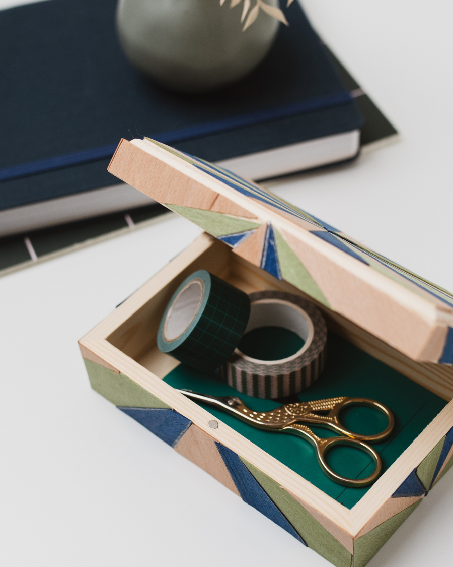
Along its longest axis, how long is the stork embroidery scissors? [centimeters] Approximately 8.3 cm.
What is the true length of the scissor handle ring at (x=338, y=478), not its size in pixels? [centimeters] I make the scissor handle ring at (x=338, y=478) about 2.7 cm.
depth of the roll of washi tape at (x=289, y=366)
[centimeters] It's about 43.2 cm away.
